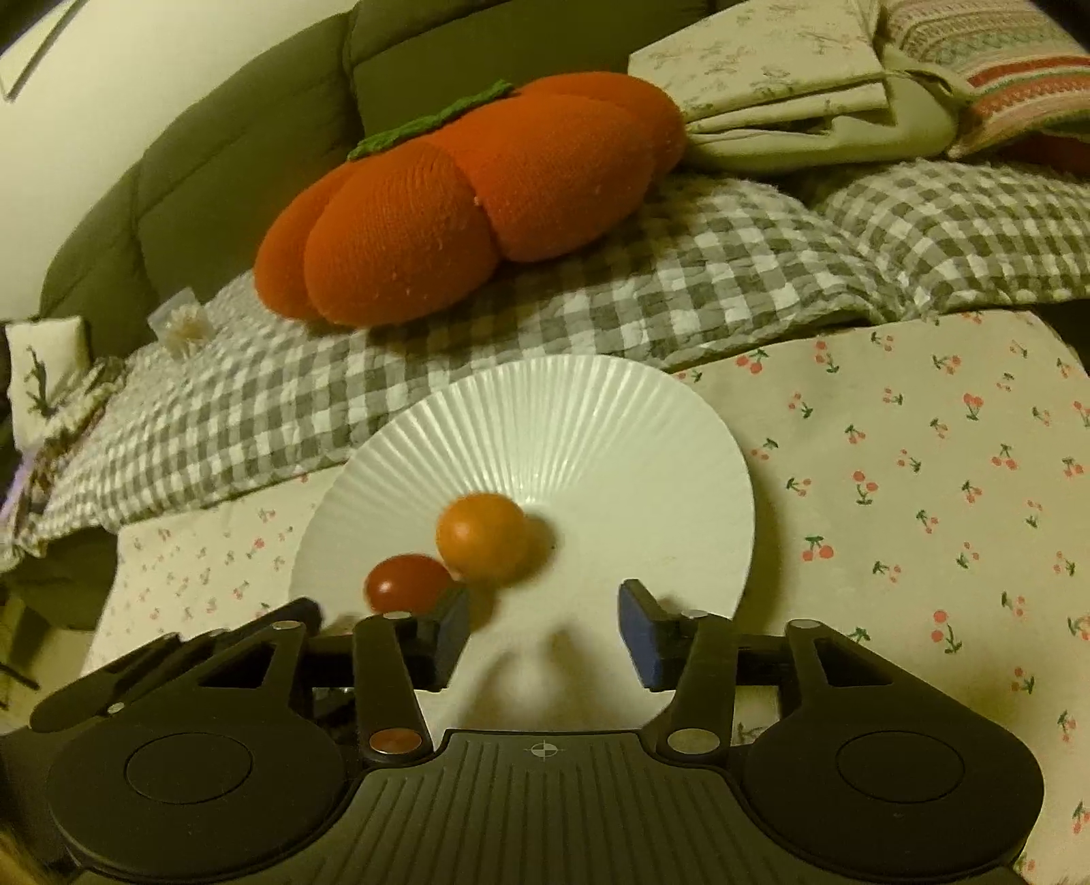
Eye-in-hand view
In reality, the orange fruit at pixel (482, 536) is 1.5 inches wide.
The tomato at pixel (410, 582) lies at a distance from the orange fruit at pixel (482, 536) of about 1.4 inches.
